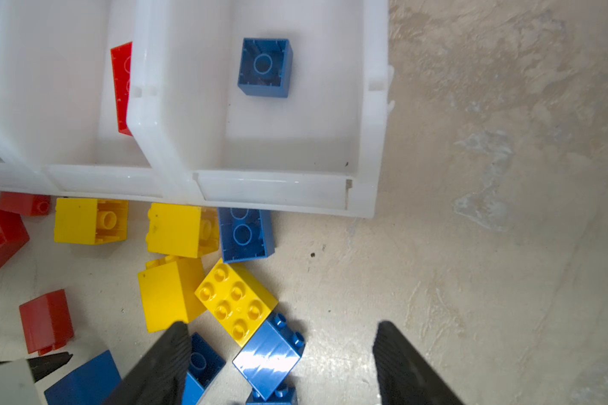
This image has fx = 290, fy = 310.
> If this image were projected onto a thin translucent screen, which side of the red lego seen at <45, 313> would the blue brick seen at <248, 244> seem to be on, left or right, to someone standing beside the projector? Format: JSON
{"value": "right"}
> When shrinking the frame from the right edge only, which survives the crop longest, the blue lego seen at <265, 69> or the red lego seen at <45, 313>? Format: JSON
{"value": "the red lego"}
